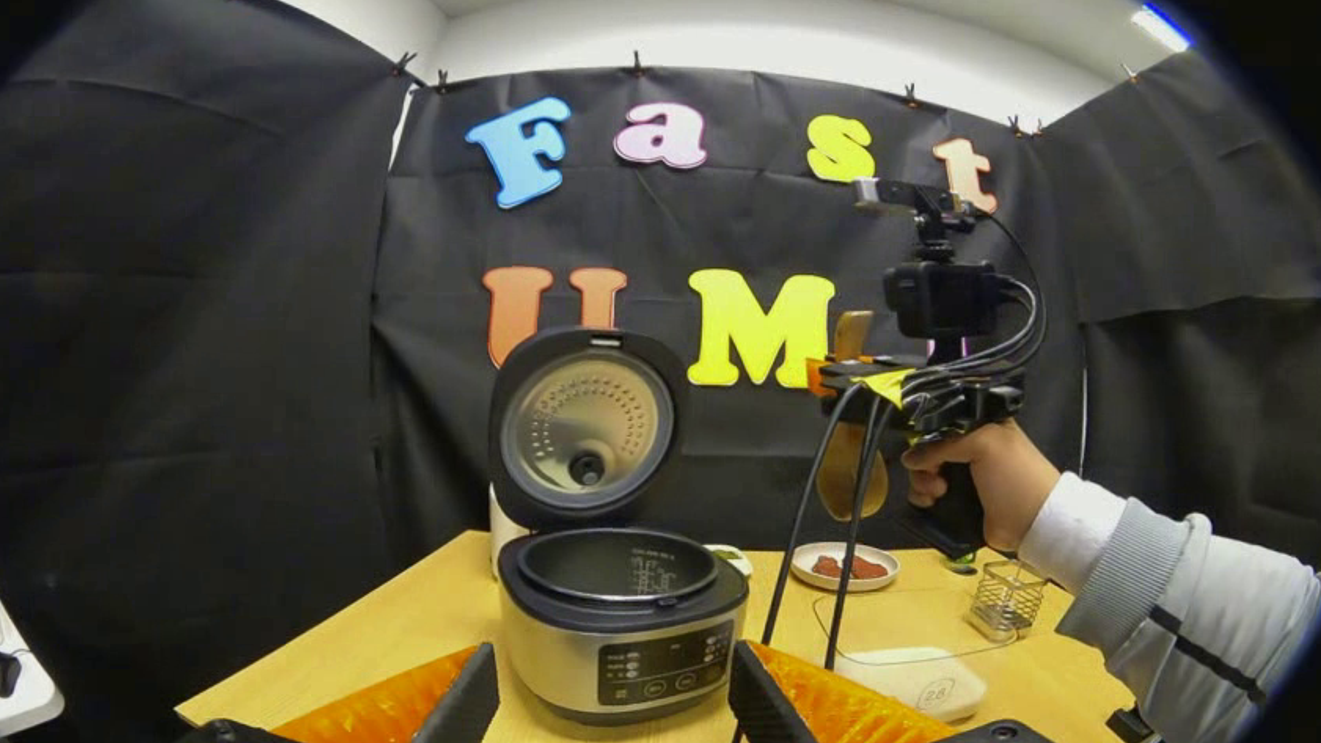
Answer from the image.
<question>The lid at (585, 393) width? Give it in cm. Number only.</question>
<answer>20.8</answer>
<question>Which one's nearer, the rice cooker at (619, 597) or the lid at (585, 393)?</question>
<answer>rice cooker</answer>
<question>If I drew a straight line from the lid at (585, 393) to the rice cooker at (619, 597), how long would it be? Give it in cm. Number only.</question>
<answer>24.8</answer>
